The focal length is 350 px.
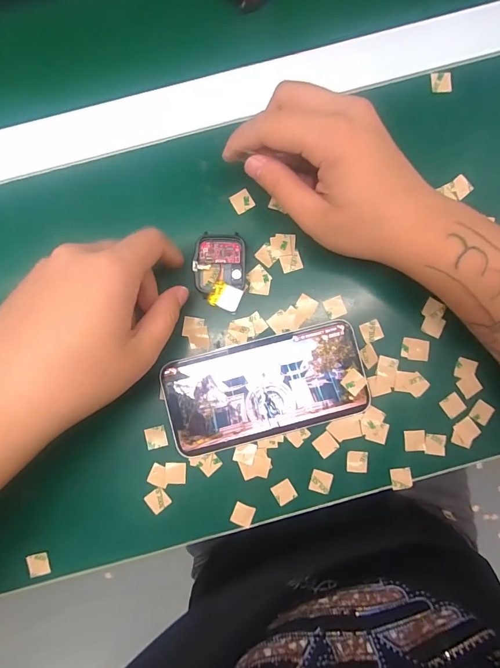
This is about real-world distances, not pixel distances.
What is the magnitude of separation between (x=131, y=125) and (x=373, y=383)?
26.9 centimetres

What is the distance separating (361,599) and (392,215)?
9.87 inches

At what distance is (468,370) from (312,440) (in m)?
0.129

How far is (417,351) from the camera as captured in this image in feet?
0.874

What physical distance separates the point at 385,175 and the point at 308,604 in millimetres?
276

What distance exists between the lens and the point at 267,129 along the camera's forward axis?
202mm

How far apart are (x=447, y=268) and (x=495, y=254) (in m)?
0.027

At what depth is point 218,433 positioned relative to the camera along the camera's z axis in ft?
0.835

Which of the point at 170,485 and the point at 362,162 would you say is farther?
the point at 170,485

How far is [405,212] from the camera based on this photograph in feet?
0.672

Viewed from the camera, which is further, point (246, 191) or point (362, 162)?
point (246, 191)

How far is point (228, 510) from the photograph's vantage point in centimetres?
26.3

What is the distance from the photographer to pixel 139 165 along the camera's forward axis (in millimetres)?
273

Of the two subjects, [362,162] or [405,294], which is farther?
[405,294]

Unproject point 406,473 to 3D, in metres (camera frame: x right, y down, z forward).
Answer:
(0.117, 0.104, 0.264)

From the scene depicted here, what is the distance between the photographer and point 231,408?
0.838 ft

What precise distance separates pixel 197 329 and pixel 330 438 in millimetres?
129

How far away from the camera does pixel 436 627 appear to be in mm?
211

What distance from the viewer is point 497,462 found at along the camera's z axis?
1.010 meters

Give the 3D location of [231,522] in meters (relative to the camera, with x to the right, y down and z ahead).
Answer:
(-0.014, 0.140, 0.263)

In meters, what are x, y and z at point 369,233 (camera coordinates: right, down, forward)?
(0.072, -0.061, 0.213)
